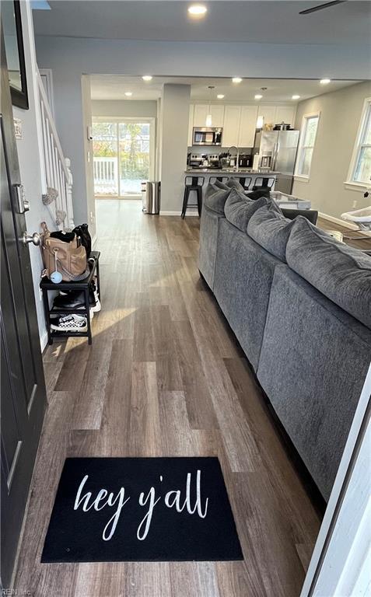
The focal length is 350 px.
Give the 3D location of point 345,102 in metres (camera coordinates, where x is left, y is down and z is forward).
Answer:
(-3.16, -3.87, 6.99)

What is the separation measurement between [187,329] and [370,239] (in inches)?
178

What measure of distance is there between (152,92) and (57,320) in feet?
23.6

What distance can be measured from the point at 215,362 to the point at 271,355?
23.2 inches

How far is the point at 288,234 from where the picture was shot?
182cm

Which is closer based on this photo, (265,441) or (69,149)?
(265,441)

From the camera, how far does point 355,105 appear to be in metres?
6.68

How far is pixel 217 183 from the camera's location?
4070 millimetres

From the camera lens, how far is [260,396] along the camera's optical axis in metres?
2.02

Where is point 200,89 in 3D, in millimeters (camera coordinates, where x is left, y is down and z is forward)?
(-304, -4298, 7301)

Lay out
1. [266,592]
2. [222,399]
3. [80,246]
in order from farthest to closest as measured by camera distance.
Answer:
[80,246], [222,399], [266,592]

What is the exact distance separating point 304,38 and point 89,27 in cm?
247

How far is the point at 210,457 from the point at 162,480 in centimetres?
25

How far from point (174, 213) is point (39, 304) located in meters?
5.58

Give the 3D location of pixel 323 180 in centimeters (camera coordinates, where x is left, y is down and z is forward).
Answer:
(-312, -265, 798)

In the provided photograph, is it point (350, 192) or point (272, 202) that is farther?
point (350, 192)

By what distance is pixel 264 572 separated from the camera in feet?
3.86

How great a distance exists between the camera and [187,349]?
2.48 m

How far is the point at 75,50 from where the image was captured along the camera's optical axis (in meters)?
4.23

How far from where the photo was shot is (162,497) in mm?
1417

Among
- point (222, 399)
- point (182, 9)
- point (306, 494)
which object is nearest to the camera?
point (306, 494)

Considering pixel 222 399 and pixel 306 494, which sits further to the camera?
pixel 222 399

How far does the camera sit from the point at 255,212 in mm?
2359
